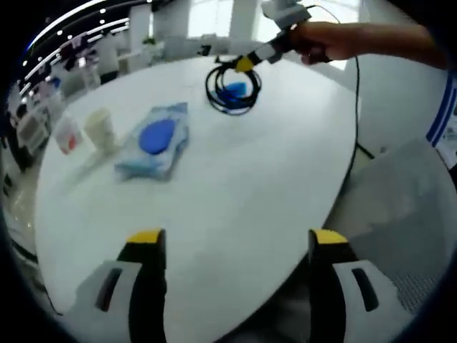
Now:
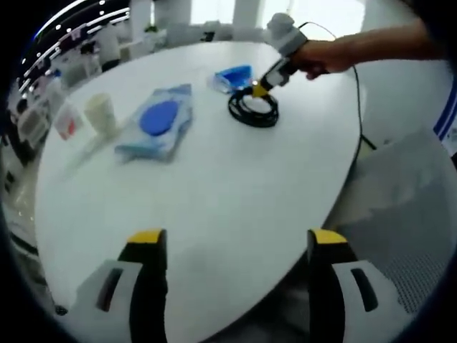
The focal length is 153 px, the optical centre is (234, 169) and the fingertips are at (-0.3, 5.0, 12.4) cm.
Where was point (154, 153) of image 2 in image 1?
[152, 172]
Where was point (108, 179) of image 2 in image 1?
[108, 195]
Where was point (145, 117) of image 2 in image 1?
[144, 134]
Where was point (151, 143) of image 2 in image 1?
[149, 162]
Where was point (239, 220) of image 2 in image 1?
[236, 232]
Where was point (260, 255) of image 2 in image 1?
[260, 263]
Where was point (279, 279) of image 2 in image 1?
[279, 284]
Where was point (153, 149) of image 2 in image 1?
[151, 168]
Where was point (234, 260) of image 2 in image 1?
[234, 268]
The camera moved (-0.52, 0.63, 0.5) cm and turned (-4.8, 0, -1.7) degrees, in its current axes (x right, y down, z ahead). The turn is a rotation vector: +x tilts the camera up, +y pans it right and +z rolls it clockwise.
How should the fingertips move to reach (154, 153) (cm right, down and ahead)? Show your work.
Same point in image 1: (152, 172)
Lens distortion: small
With the camera's turn undone = (152, 172) rotated by (4.8, 0, 1.7) degrees = (152, 157)
Parallax in y = 157 − 153 = 4 px, too small to triangulate
Estimated depth ≈ 20.8 cm
Right of the camera ≈ -12.1 cm
Down from the camera ≈ -2.4 cm
Offset = (right, down, depth) − fingertips = (-12.1, -2.4, 20.8) − (-0.3, 5.0, 12.4) = (-11.8, -7.4, 8.4) cm
Between the fingers? no
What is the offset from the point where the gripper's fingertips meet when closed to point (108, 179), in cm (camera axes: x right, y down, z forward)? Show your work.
Same point in image 1: (108, 195)
Lens distortion: too large to triangulate
Estimated depth ≈ 18.0 cm
Right of the camera ≈ -20.0 cm
Down from the camera ≈ 1.5 cm
Offset = (right, down, depth) − fingertips = (-20.0, 1.5, 18.0) − (-0.3, 5.0, 12.4) = (-19.7, -3.5, 5.6) cm
Between the fingers? no
